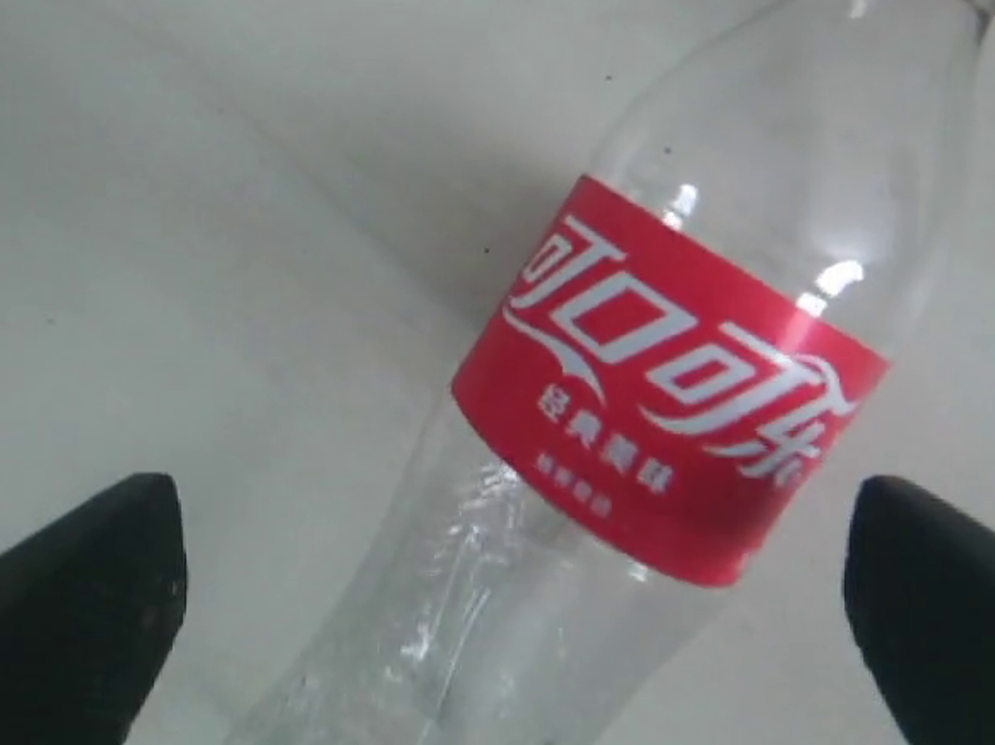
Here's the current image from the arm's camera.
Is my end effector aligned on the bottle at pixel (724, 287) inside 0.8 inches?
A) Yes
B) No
B
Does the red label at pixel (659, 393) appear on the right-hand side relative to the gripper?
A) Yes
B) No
A
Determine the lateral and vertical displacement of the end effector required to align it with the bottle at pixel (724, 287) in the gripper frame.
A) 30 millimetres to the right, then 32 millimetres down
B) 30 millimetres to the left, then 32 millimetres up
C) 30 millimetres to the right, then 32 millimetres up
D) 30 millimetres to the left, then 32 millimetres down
C
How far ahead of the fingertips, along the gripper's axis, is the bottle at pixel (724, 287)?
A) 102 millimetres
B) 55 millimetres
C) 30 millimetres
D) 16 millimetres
D
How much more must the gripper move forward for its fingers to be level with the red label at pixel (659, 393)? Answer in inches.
0.5 inches.
